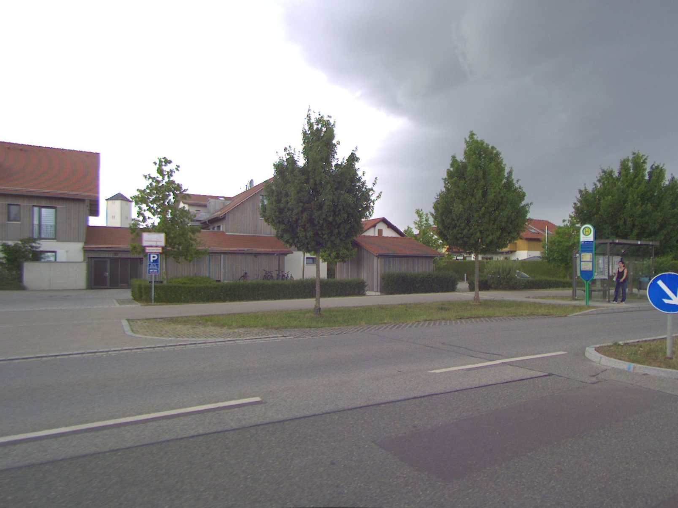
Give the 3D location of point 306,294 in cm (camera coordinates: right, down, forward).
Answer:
(-150, 178, 1885)

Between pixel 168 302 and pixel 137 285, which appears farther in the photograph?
pixel 137 285

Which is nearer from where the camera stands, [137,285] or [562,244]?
[137,285]

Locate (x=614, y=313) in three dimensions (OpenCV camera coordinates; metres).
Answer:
(8.49, 1.78, 12.95)

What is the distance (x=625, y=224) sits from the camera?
2067cm

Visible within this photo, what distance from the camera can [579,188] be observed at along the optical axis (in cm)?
2195

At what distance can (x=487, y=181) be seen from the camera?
16.1 m

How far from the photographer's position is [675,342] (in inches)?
281

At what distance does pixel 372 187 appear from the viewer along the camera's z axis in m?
13.5

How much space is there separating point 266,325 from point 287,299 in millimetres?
6376

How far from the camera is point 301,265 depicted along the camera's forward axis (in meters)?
41.6

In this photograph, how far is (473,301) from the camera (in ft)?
55.9

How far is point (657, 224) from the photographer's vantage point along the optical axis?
67.0 ft

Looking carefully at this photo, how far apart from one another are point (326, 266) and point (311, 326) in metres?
37.0

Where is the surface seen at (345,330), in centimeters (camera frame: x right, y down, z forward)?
(15, 160, 906)

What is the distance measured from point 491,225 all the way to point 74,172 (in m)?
28.9

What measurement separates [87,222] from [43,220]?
16.2ft

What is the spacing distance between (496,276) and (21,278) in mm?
28525

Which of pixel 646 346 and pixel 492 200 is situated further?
pixel 492 200

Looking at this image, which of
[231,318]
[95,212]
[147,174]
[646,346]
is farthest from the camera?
[95,212]

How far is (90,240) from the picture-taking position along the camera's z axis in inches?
1158

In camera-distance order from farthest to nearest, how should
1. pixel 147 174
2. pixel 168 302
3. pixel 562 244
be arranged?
pixel 562 244, pixel 147 174, pixel 168 302

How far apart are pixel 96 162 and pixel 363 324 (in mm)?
30486
